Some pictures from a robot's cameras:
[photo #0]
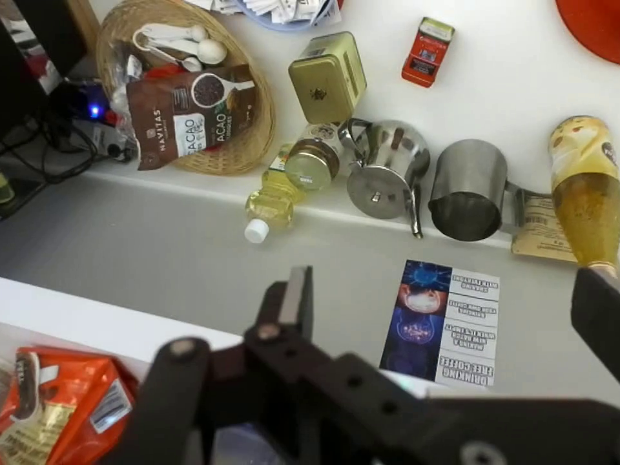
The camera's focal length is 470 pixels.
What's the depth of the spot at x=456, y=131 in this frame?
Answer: around 68.9 cm
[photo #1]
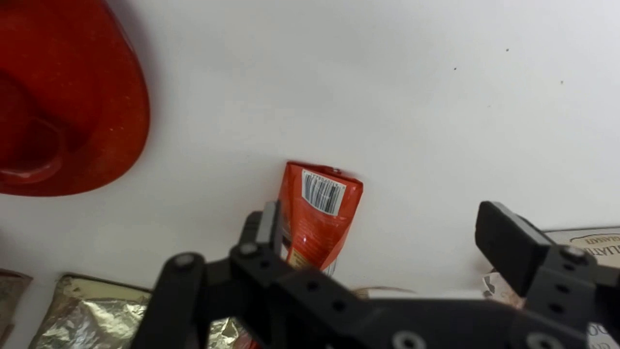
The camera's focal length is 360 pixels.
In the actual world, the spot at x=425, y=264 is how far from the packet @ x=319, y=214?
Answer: around 20.8 cm
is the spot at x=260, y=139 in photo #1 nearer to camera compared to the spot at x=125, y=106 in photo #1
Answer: no
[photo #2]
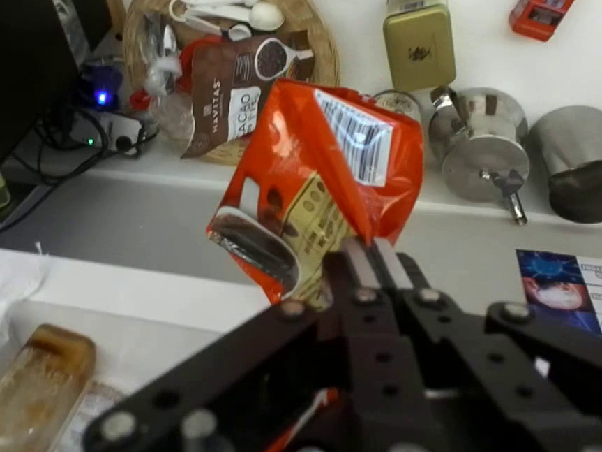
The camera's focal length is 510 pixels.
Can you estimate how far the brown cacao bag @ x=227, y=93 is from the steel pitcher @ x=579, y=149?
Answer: around 40.9 cm
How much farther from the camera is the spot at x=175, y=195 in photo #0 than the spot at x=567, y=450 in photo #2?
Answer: 76.2 cm
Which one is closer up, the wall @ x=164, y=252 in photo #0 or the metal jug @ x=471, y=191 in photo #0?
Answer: the metal jug
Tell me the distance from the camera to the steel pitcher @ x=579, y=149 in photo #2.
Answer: around 60.3 cm
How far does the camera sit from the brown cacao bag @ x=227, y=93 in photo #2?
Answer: around 59.7 cm
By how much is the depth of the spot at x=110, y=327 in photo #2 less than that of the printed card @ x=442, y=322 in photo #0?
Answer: 28.9 cm
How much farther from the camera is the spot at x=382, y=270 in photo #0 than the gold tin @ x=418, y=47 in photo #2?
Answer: 10.4 cm
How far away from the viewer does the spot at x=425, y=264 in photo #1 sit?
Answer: around 43.1 cm
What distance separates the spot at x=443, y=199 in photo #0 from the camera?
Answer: around 62.9 cm
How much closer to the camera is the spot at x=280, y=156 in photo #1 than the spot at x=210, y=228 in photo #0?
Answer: 47.0 cm
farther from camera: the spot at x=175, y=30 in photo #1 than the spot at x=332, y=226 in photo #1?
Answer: no
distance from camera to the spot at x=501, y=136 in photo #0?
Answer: around 66.7 cm
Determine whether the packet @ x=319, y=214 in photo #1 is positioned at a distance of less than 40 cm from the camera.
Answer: yes
